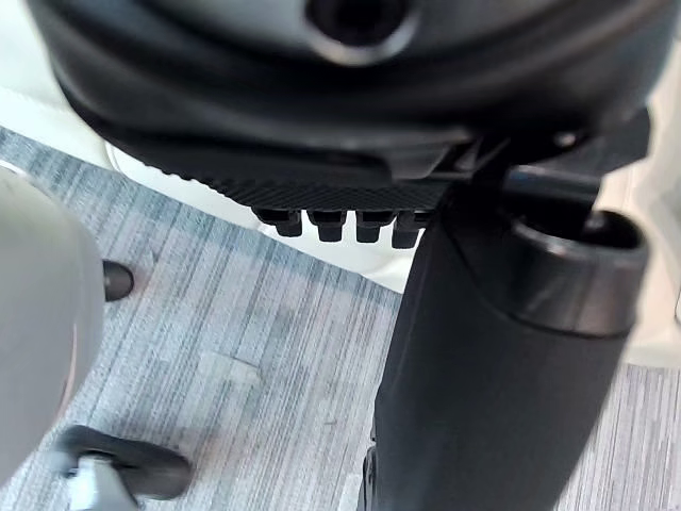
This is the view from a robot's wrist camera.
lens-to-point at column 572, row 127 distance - 49 mm
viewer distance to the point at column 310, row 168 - 54 mm
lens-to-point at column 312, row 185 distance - 64 mm
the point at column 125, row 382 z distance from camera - 531 mm
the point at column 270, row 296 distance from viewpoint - 625 mm
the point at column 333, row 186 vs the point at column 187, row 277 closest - the point at column 333, row 186
